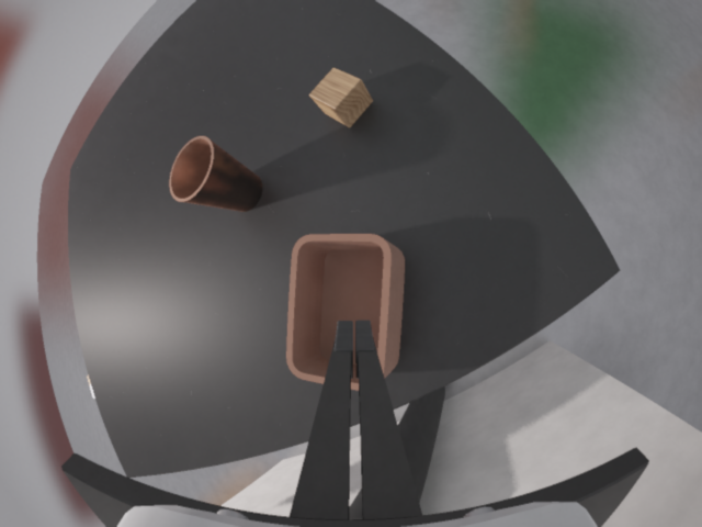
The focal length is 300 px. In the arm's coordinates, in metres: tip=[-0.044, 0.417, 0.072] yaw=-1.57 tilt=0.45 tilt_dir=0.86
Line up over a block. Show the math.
Block: pixel (341, 97)
Going straight down, the gripper lands at: (411, 311)
Offset right in the image ≈ -0.054 m
Offset up in the image ≈ 0.217 m
Image right, in the arm's axes = (cos(yaw), sin(yaw)) = (cos(-1.57), sin(-1.57)) = (0.001, -1.000)
Image up, in the arm's axes = (-sin(yaw), cos(yaw)) = (1.000, 0.001)
Move = offset right · image right + offset up · image up = -0.054 · (0.001, -1.000) + 0.217 · (1.000, 0.001) = (0.217, 0.054) m
Target = tip + move = (-0.044, 0.417) + (0.217, 0.054) = (0.173, 0.471) m
Length of the move = √(0.217² + 0.054²) = 0.224 m
Lined up before the move (within 0.02 m)? 0.224 ≥ 0.02, so no
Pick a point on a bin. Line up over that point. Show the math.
Bin: pixel (342, 296)
Going straight down, the gripper lands at: (411, 311)
Offset right in the image ≈ -0.070 m
Offset up in the image ≈ 0.014 m
Image right, in the arm's axes = (cos(yaw), sin(yaw)) = (cos(-1.57), sin(-1.57)) = (0.001, -1.000)
Image up, in the arm's axes = (-sin(yaw), cos(yaw)) = (1.000, 0.001)
Move = offset right · image right + offset up · image up = -0.070 · (0.001, -1.000) + 0.014 · (1.000, 0.001) = (0.014, 0.070) m
Target = tip + move = (-0.044, 0.417) + (0.014, 0.070) = (-0.030, 0.487) m
Length of the move = √(0.014² + 0.070²) = 0.071 m
Lined up before the move (within 0.02 m)? 0.071 ≥ 0.02, so no
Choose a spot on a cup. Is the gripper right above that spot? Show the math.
Cup: pixel (219, 181)
Going straight down, the gripper lands at: (411, 311)
Offset right in the image ≈ -0.174 m
Offset up in the image ≈ 0.129 m
Image right, in the arm's axes = (cos(yaw), sin(yaw)) = (cos(-1.57), sin(-1.57)) = (0.001, -1.000)
Image up, in the arm's axes = (-sin(yaw), cos(yaw)) = (1.000, 0.001)
Move = offset right · image right + offset up · image up = -0.174 · (0.001, -1.000) + 0.129 · (1.000, 0.001) = (0.129, 0.174) m
Target = tip + move = (-0.044, 0.417) + (0.129, 0.174) = (0.085, 0.591) m
Length of the move = √(0.129² + 0.174²) = 0.217 m
Lined up (within 0.02 m)? 0.217 ≥ 0.02, so no
